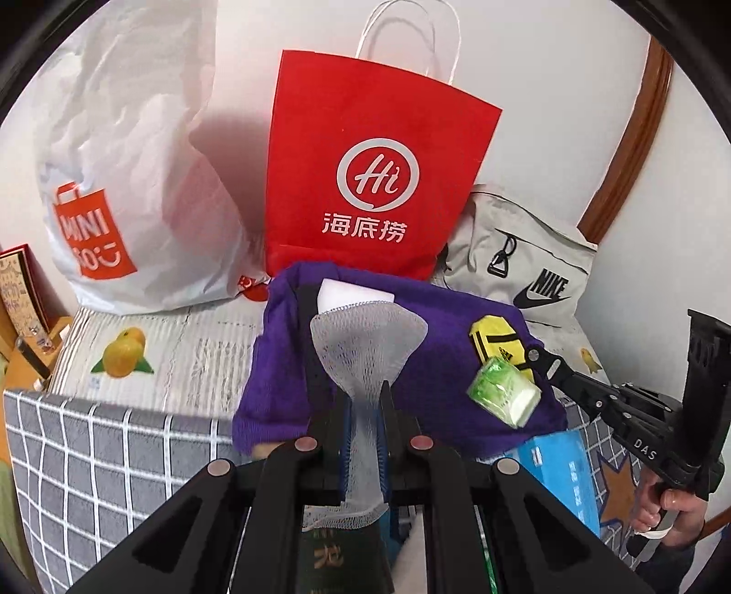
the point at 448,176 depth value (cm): 26.6
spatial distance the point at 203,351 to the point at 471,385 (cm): 28.9
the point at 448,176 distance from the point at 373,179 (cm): 8.3
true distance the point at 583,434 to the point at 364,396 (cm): 38.1
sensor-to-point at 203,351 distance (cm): 25.7
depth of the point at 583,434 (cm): 28.6
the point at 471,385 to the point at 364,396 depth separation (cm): 15.8
